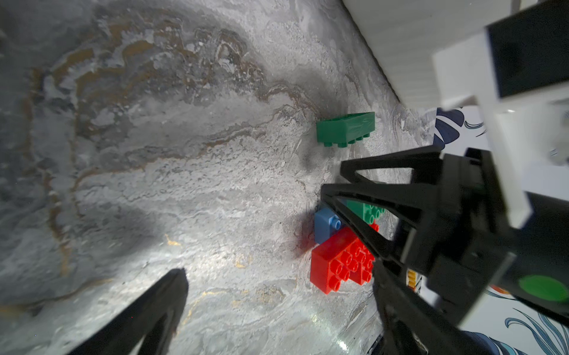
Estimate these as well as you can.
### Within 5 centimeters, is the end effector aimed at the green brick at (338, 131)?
No.

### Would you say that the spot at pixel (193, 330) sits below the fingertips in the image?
Yes.

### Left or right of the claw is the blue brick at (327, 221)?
Right.

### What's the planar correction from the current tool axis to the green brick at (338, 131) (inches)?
Right by 2.2 inches, up by 1.3 inches.

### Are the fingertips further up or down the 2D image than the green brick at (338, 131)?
Down.

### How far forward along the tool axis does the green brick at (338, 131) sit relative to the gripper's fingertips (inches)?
4.6 inches.

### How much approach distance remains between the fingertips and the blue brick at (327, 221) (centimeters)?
9.3 centimeters.

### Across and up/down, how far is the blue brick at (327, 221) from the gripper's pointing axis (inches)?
Right by 1.9 inches, down by 1.8 inches.

